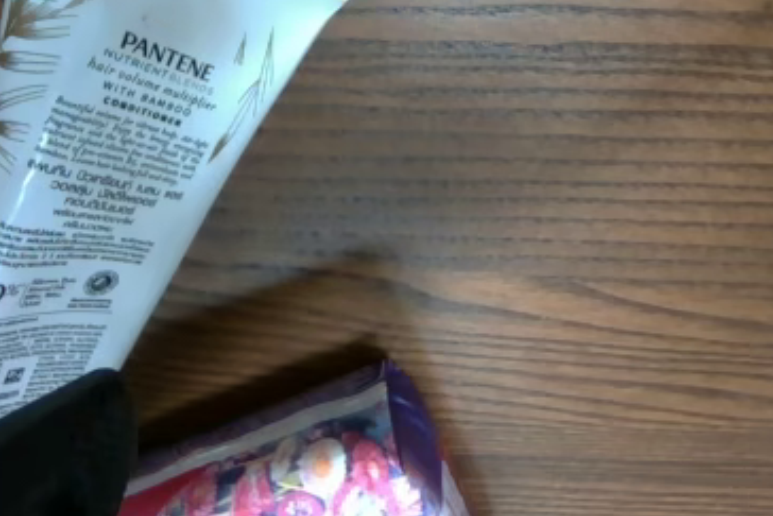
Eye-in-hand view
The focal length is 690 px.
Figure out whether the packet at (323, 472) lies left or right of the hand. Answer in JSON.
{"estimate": "left"}
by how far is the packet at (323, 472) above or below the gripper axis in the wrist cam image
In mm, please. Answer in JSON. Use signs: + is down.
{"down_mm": 80}
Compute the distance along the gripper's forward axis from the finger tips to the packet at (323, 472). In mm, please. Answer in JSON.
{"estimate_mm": 56}
